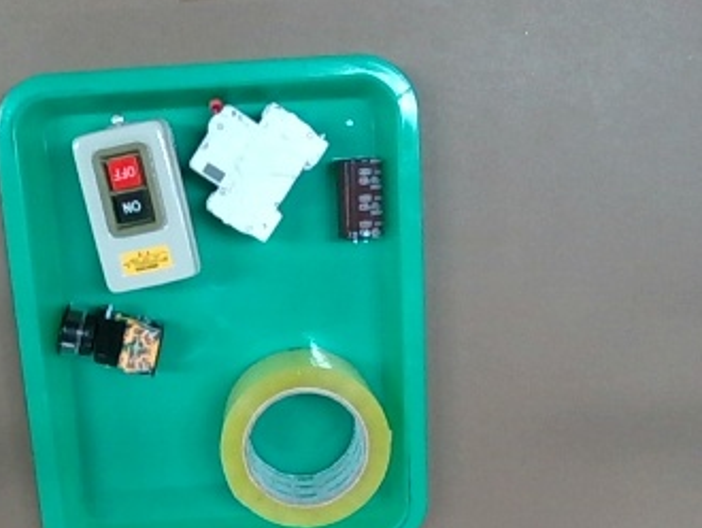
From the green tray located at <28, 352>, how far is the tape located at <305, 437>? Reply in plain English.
About 0.199 meters, straight-line.
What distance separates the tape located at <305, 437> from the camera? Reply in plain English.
It's 0.577 meters away.
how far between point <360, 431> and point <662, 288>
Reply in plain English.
Estimated: 0.235 meters.
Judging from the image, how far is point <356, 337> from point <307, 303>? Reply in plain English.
It comes to 0.042 meters.
